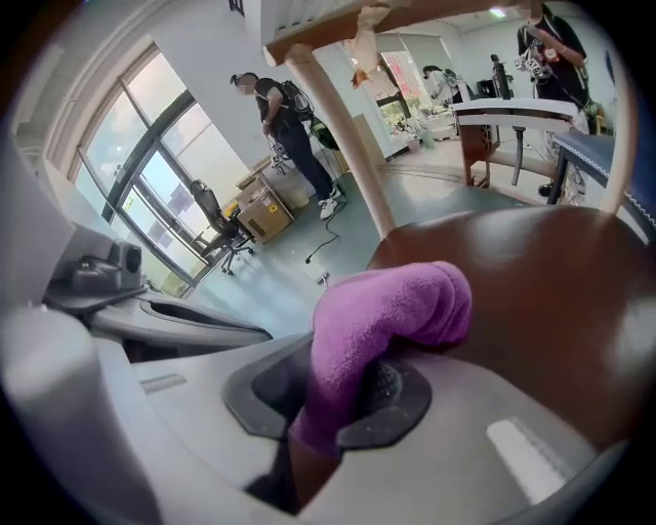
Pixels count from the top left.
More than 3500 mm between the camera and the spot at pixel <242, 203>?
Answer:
no
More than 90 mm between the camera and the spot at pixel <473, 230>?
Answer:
yes
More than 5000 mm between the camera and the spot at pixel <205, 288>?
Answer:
no
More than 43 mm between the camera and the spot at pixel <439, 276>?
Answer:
yes
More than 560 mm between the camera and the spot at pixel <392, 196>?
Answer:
yes
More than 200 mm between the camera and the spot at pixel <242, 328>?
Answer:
no
